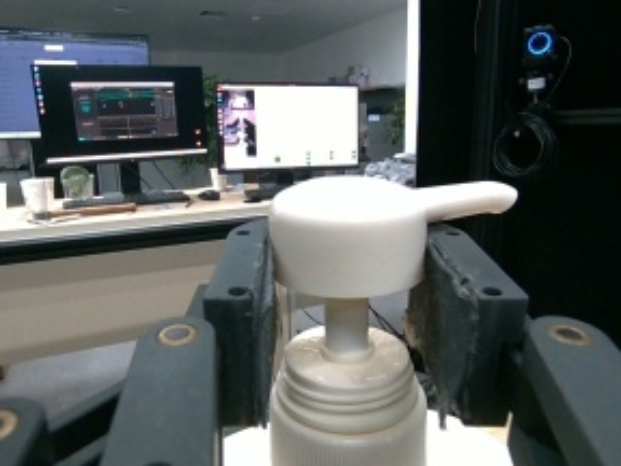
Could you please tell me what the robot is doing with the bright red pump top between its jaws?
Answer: The pump top is white, not red.
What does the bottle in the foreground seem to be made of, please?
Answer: It seems to be made of plastic.
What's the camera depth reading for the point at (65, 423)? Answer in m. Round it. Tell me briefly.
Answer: Approximately 0.06 m.
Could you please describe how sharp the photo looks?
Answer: Slightly soft and low-resolution.
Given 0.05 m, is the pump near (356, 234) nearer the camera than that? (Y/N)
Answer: N
